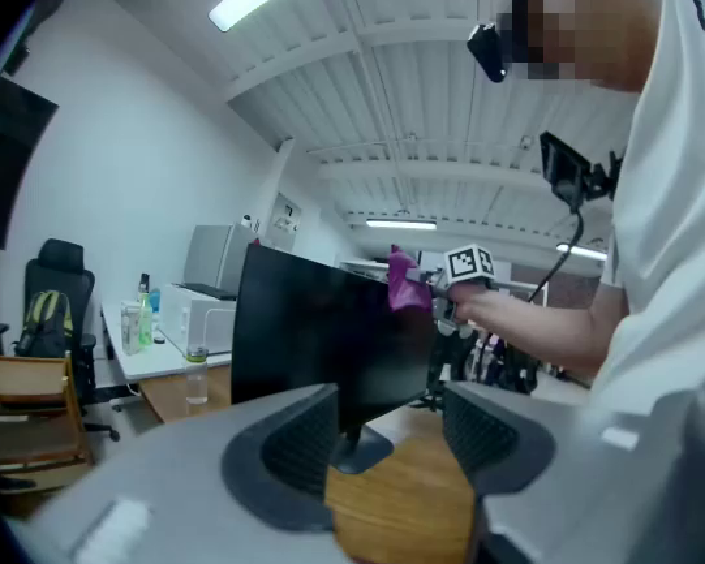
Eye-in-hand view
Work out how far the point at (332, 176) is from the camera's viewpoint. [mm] 2340 millimetres
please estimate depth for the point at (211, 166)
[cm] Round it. 141 centimetres
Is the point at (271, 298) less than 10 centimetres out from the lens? no
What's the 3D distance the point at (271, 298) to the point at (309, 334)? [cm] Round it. 9 centimetres
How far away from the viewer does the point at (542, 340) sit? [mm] 205 millimetres
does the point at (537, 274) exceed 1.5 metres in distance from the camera yes
